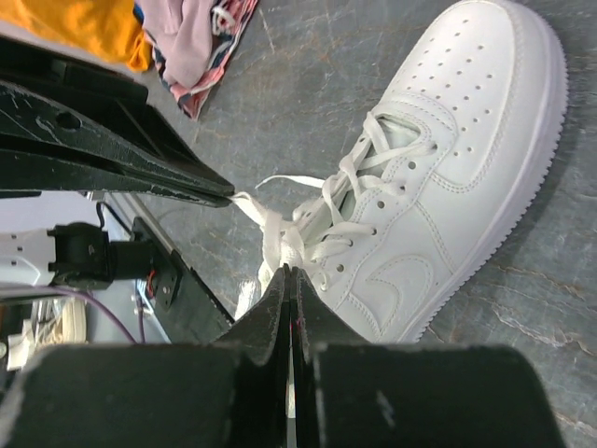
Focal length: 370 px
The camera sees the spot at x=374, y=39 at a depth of 29 centimeters.
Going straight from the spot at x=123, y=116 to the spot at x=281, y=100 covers 21 centimeters.
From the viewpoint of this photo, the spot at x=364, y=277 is 19 centimeters away.
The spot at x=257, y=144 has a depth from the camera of 40 centimeters.
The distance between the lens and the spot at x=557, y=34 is 20 centimeters.
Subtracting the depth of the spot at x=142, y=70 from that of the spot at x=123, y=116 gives -45 centimeters.
